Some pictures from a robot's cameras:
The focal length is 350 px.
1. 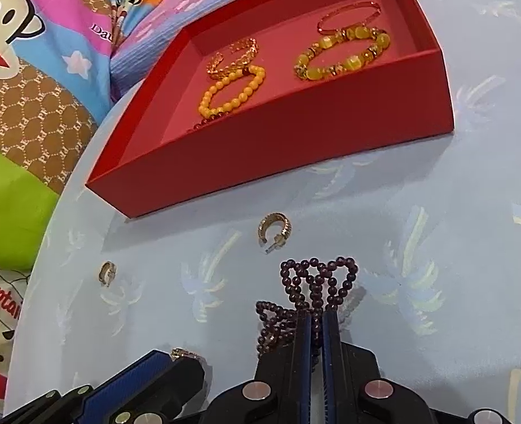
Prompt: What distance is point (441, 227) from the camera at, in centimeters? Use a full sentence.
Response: In camera coordinates, point (441, 227) has a depth of 13.4cm.

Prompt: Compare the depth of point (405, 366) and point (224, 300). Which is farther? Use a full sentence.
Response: Depth comparison of point (405, 366) and point (224, 300): the farther is point (224, 300).

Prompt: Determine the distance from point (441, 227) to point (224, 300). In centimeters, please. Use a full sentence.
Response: Taking depth into account, point (441, 227) and point (224, 300) are 11.1cm apart.

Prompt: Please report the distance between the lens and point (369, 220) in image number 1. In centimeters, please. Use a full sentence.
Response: Seen from the camera, point (369, 220) in image number 1 lies at a depth of 15.6cm.

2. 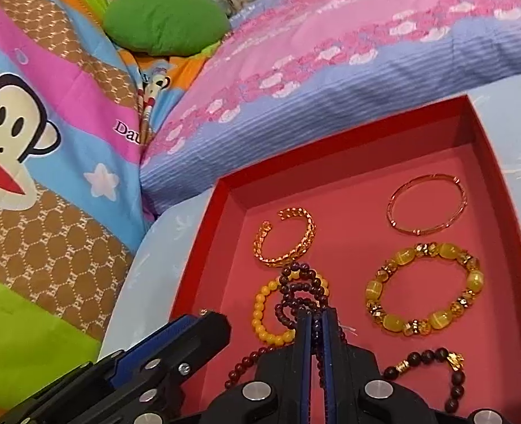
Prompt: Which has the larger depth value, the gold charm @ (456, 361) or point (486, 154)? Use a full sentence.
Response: Of the gold charm @ (456, 361) and point (486, 154), the one sitting further away is point (486, 154).

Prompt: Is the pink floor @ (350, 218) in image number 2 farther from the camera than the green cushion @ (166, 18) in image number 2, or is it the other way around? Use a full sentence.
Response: Comparing the pink floor @ (350, 218) in image number 2 with the green cushion @ (166, 18) in image number 2, the object at greater depth is the green cushion.

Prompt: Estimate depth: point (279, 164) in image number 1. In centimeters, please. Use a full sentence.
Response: Seen from the camera, point (279, 164) in image number 1 lies at a depth of 19.6cm.

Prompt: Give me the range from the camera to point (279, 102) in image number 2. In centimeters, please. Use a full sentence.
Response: The camera sees point (279, 102) in image number 2 at a depth of 41.2cm.

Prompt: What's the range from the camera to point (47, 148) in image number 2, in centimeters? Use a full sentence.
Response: The camera's distance to point (47, 148) in image number 2 comes out to 42.5cm.

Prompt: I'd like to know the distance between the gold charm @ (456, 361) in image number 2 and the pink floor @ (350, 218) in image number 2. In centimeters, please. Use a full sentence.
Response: The real-world distance between the gold charm @ (456, 361) in image number 2 and the pink floor @ (350, 218) in image number 2 is approximately 14.6cm.

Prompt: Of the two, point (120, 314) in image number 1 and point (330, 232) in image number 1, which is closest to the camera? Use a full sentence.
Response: Of point (120, 314) in image number 1 and point (330, 232) in image number 1, the one in front from the camera's view is point (330, 232) in image number 1.

